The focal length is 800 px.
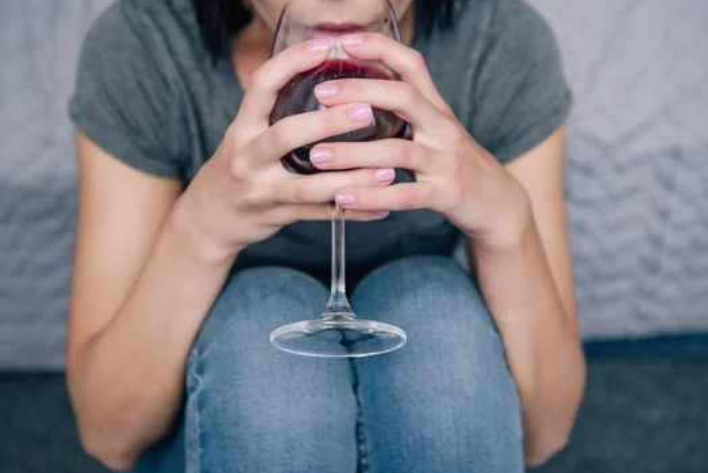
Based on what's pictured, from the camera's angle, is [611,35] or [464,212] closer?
[464,212]

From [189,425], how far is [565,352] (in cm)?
36

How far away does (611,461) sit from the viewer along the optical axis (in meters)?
1.28

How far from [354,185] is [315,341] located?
15 cm

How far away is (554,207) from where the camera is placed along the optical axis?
2.72 feet

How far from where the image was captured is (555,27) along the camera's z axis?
3.81 ft

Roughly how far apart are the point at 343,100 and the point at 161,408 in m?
0.37

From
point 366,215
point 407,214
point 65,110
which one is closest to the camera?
point 366,215

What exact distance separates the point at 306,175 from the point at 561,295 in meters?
0.37

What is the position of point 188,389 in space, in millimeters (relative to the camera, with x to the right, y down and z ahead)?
(-140, 130, 676)

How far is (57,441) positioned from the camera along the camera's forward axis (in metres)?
1.30

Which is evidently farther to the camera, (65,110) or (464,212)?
(65,110)

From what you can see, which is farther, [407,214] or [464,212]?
[407,214]

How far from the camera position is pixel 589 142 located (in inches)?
46.2

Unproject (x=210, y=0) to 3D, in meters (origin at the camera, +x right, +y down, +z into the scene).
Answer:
(-0.14, -0.24, 0.81)

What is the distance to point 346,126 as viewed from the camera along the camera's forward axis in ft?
1.68

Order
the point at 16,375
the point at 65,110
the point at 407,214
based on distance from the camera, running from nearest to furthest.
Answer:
the point at 407,214
the point at 65,110
the point at 16,375

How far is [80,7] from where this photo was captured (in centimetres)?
114

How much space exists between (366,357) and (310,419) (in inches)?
3.3

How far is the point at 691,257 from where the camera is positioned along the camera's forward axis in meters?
1.26

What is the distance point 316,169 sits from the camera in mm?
590

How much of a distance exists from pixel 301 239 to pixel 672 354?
835 mm

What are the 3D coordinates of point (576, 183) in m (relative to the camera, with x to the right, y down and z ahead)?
(0.33, -0.08, 1.19)
